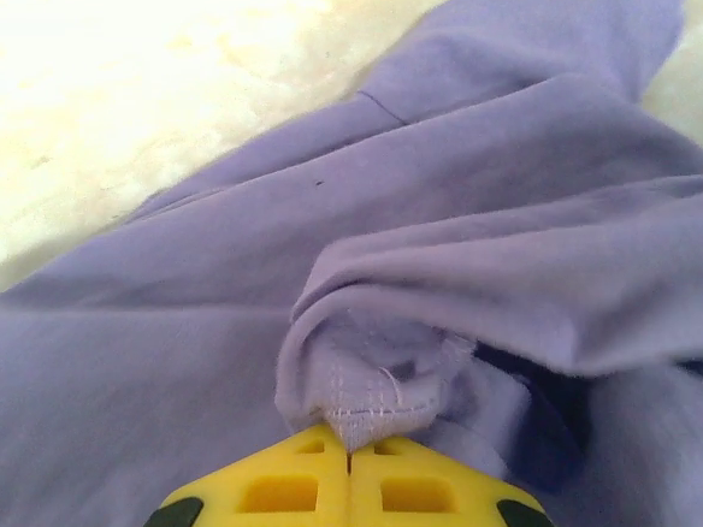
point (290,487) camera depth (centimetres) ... 7.2
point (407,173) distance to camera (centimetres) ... 14.8
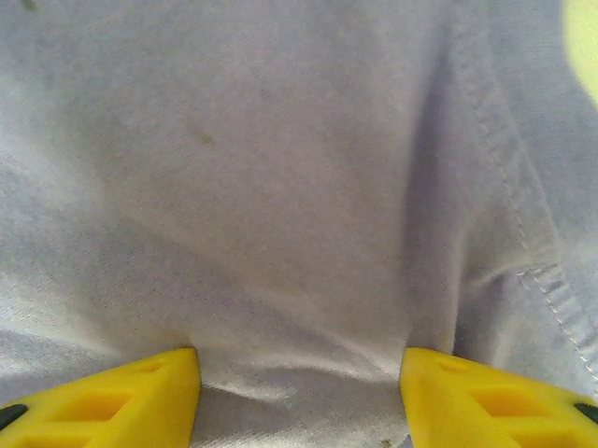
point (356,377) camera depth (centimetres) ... 9.5
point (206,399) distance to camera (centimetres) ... 9.5
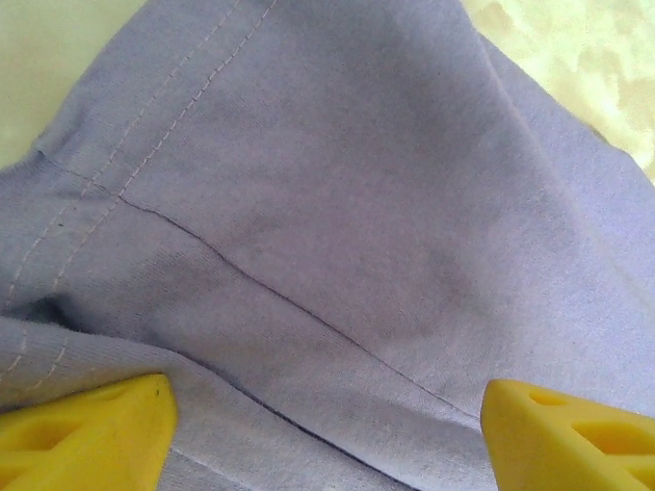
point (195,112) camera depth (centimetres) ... 9.7
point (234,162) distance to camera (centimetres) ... 10.0
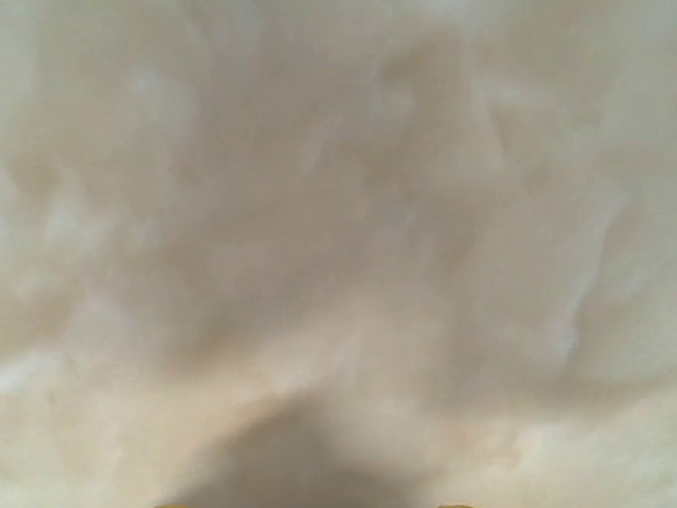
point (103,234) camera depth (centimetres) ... 12.1
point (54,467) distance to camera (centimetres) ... 12.2
